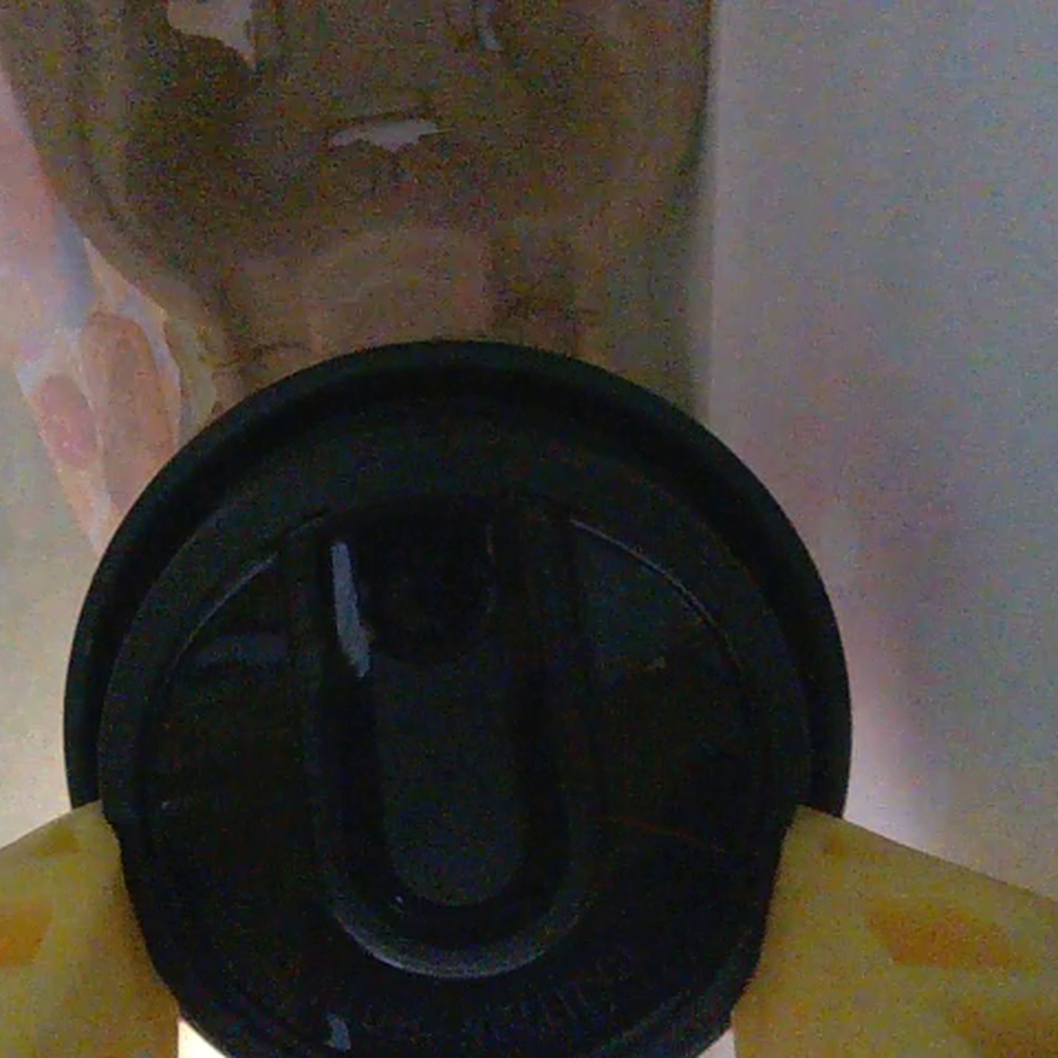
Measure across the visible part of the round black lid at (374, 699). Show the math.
True span: about 8.3 cm
Edges: (69, 699), (847, 699)
Span in pixels = 847 - 69 = 778 px
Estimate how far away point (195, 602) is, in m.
0.08
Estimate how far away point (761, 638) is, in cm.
8.4
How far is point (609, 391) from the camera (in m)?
0.09
